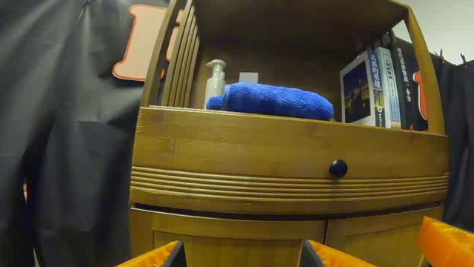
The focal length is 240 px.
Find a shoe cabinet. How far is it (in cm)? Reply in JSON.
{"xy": [282, 162], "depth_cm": 29.4}
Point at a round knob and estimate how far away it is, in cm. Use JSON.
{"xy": [338, 167], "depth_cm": 28.8}
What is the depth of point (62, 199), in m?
0.482
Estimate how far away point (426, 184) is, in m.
0.307
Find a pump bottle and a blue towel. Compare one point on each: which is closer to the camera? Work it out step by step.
Pump bottle: at (215, 81), depth ≈ 55.8 cm
Blue towel: at (271, 101), depth ≈ 33.8 cm
Compare the depths: 33.8 < 55.8
Closer to the camera: blue towel
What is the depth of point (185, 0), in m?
0.527
